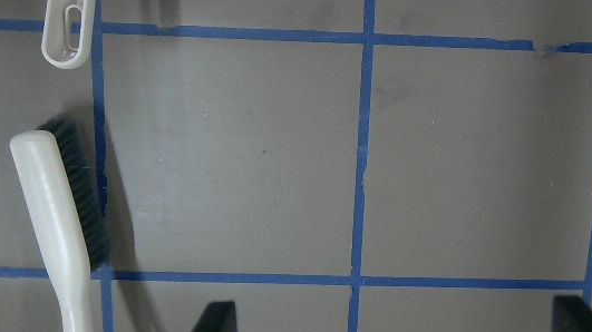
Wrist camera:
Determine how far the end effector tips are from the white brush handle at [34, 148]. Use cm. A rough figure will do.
38 cm
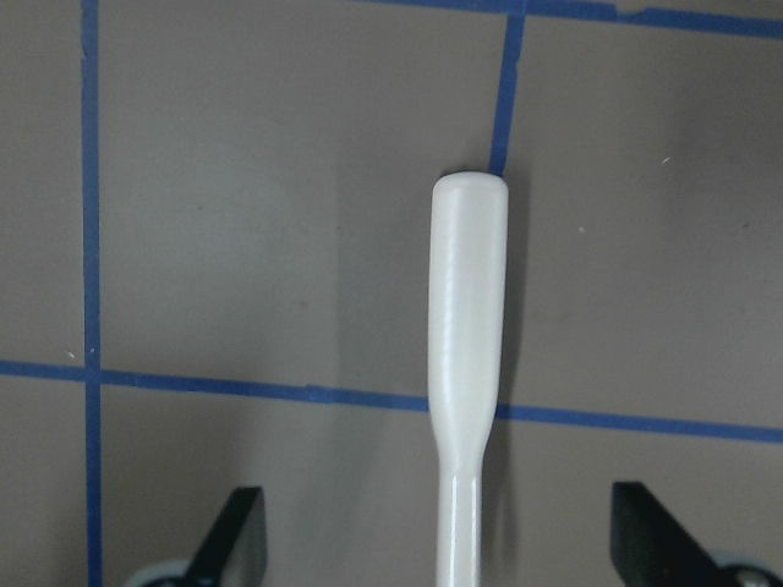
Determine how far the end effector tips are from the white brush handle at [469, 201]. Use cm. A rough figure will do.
16 cm
